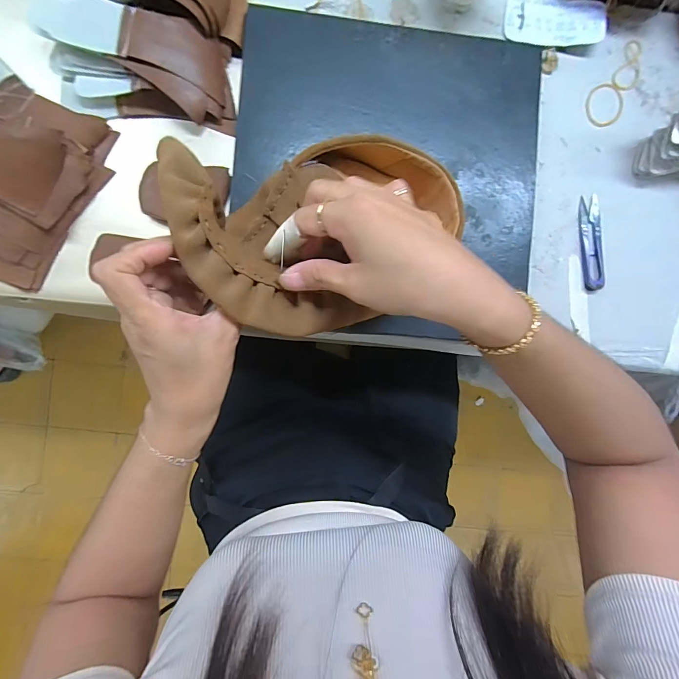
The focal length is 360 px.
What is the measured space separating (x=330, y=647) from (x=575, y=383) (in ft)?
0.68

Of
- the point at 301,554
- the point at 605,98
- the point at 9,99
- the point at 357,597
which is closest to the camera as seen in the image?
the point at 357,597

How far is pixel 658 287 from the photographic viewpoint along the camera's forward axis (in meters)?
0.40

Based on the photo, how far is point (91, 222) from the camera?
37.4cm

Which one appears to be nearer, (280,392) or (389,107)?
(389,107)

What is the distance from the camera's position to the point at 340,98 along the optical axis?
362 mm

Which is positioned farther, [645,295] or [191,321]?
[645,295]

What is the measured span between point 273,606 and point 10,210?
15.96 inches

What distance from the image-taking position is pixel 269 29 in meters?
0.35

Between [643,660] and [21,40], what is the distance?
67.9 cm

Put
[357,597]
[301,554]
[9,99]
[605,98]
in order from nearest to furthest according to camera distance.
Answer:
[357,597]
[301,554]
[9,99]
[605,98]

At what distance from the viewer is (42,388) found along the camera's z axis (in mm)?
1043

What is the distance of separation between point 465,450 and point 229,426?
101.1cm

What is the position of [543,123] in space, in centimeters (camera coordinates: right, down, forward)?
(22.1, -23.4, 39.4)

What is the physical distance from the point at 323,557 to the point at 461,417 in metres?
1.14

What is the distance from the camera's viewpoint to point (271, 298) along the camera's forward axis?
0.24m

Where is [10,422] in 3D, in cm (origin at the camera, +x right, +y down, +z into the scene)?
(-95.8, 24.1, 106.1)

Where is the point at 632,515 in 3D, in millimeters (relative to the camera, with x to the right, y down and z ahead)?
(192, 115, 238)

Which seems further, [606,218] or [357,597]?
[606,218]

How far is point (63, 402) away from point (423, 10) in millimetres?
1267

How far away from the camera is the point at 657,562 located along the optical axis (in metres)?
0.22

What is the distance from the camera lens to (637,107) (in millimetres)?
399

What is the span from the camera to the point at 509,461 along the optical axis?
1.19 m
